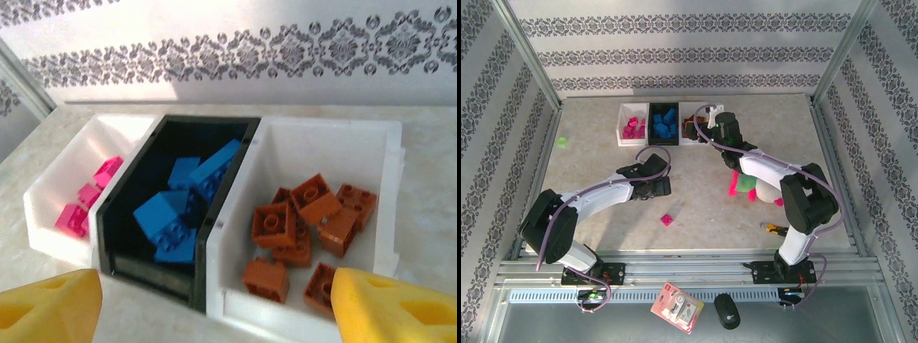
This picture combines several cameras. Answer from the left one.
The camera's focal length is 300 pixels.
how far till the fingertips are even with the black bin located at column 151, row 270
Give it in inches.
around 5.2 inches

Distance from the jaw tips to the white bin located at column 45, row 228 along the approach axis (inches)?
around 8.7 inches

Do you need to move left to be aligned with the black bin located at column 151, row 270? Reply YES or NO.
YES

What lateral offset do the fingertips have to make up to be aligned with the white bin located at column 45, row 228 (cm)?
left 19.9 centimetres

